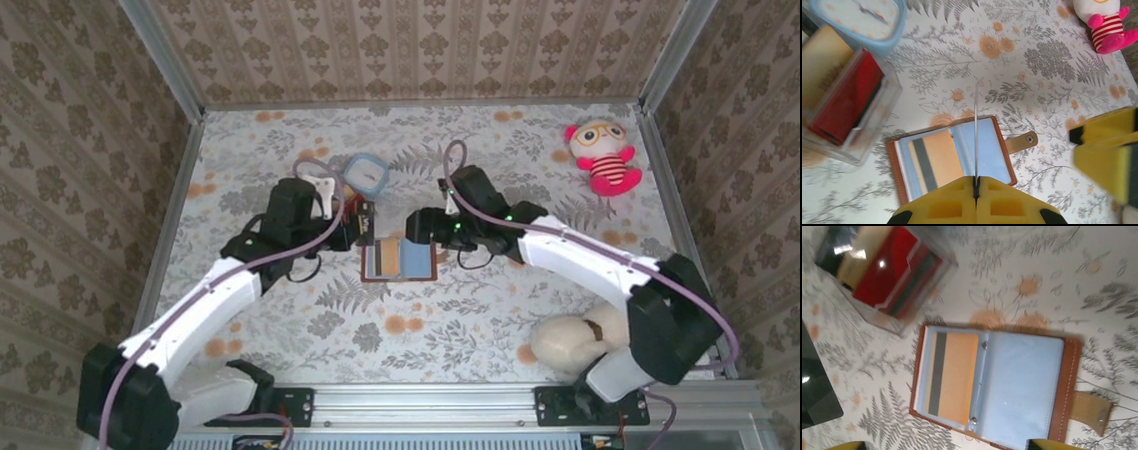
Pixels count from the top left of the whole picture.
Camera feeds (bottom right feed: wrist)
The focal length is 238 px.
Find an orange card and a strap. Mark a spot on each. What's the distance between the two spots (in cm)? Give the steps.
Orange card: pixel (953, 376), depth ~ 23.1 cm
Strap: pixel (1090, 410), depth ~ 17.5 cm
Difference in the image plane ~ 10.3 cm
Depth difference = 23.1 - 17.5 = 5.6 cm
Total distance = sqrt(difference in the image plane**2 + depth difference**2) = sqrt(10.3**2 + 5.6**2) = 11.7 cm
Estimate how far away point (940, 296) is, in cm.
25.7
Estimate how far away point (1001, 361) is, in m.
0.20
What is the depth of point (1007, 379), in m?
0.20
